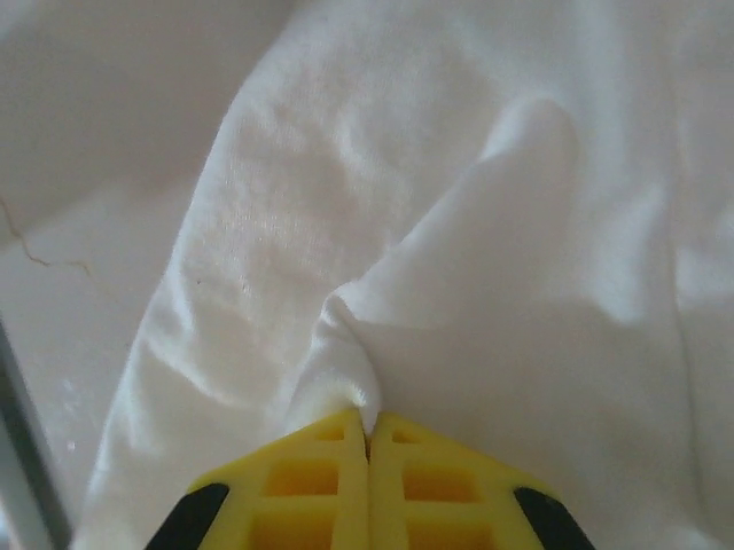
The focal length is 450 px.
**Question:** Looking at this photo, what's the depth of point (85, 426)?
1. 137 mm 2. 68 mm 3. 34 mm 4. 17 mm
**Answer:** 1

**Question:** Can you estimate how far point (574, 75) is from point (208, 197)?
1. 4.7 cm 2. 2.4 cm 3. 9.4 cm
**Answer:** 3

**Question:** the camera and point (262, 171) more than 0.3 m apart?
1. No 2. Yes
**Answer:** 1

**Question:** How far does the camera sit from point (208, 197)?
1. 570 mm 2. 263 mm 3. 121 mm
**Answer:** 3

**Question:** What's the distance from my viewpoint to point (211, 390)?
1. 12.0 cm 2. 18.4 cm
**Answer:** 1

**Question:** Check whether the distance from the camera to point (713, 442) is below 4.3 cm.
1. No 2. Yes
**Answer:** 1

